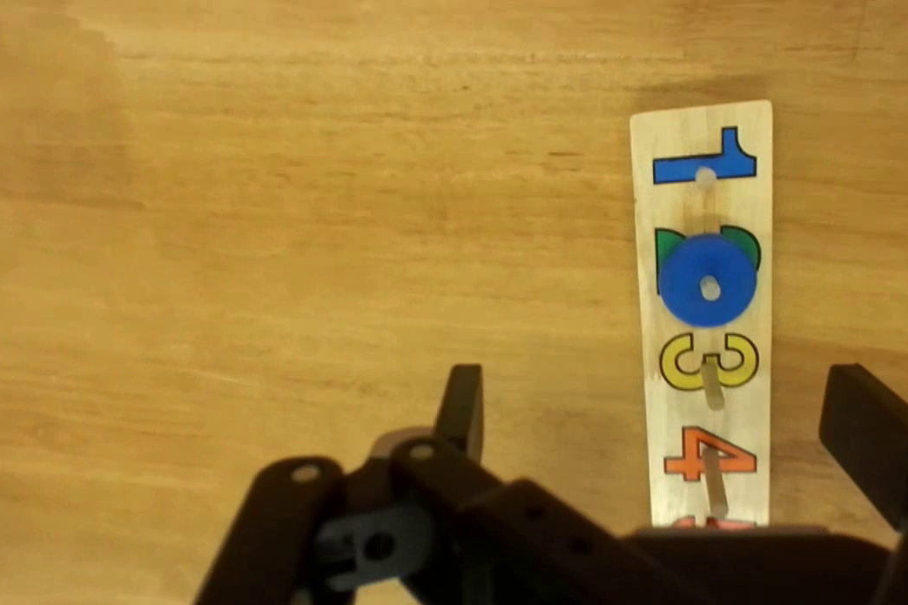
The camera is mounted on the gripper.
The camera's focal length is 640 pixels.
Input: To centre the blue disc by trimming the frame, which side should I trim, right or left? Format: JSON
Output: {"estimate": "left"}
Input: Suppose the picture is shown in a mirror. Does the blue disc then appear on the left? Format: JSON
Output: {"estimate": "yes"}
